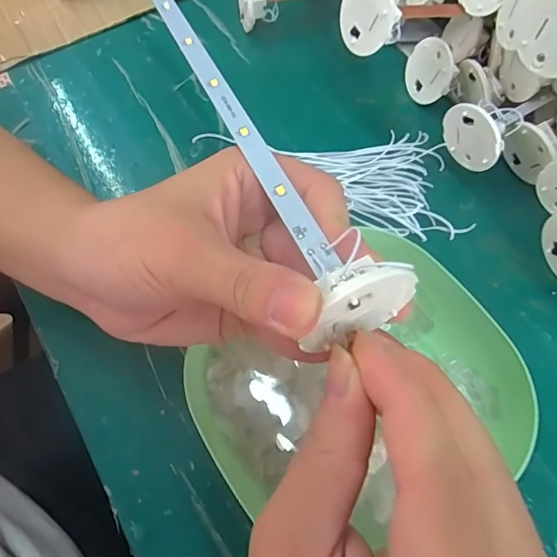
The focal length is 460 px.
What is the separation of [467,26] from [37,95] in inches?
11.68

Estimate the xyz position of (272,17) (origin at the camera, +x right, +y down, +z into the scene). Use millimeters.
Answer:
(-5, -187, 328)

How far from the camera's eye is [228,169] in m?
0.173

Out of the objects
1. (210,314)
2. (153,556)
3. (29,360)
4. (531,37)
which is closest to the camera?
(210,314)

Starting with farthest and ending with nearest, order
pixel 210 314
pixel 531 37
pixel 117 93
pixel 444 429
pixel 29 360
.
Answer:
pixel 29 360 > pixel 117 93 > pixel 531 37 > pixel 210 314 > pixel 444 429

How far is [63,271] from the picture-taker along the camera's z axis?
0.174 meters

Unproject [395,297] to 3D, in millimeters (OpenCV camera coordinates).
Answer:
(35, 6, 141)

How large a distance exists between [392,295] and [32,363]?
1.418 feet

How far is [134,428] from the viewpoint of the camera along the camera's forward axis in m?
0.232

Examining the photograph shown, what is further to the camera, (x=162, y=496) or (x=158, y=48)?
(x=158, y=48)

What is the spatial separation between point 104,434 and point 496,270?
0.230 m

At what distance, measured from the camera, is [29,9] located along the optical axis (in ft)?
1.124

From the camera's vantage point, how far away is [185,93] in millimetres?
320

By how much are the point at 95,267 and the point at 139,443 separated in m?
0.112

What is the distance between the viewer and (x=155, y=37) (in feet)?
1.098

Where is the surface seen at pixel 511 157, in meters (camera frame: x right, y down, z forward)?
(0.141, -0.073, 0.289)

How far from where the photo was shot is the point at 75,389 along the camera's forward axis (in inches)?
9.43

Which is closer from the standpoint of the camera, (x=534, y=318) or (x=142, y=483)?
(x=142, y=483)

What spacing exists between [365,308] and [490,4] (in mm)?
238

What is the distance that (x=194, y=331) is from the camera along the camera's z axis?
193 mm

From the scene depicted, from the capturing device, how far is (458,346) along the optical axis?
246 millimetres

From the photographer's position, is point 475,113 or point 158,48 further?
point 158,48

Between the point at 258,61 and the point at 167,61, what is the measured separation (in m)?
0.068
